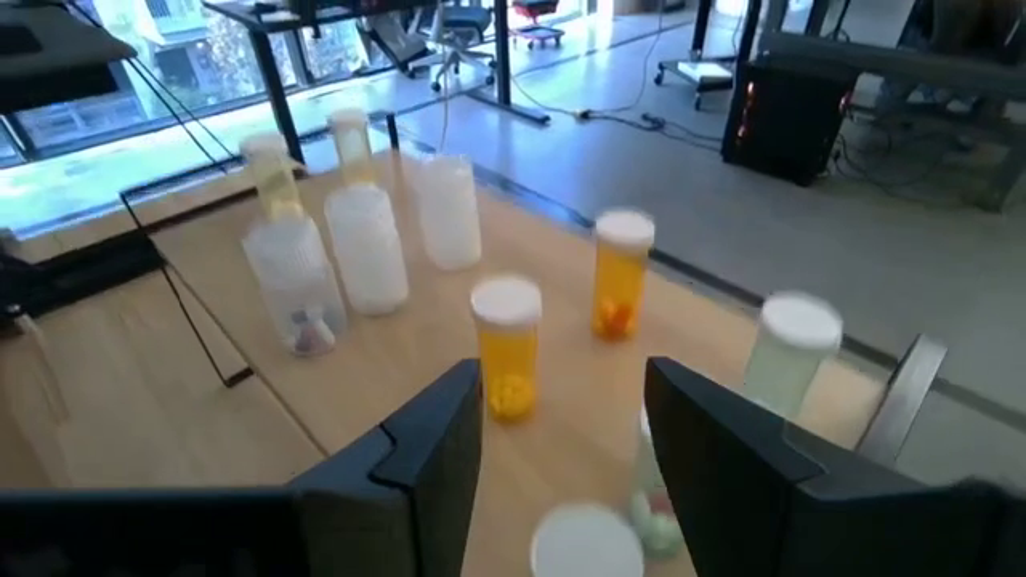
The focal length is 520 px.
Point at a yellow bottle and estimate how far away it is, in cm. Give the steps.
Location: (626, 226)
Endpoints: (595, 274), (643, 276)
Apparent size = sqrt((643 - 595)**2 + (276 - 274)**2) = 48 px
Actual size ~ 2.2 cm
Distance = focal length * actual size / apparent size = 520 * 2.2 / 48 = 23.8 cm
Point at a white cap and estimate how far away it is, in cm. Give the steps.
Location: (585, 544)
Endpoints: (533, 540), (637, 540)
Apparent size = 637 - 533 = 104 px
Actual size ~ 2.4 cm
Distance = focal length * actual size / apparent size = 520 * 2.4 / 104 = 12.0 cm
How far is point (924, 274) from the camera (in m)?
1.961
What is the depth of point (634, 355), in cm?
25.6
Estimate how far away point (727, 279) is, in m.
1.941
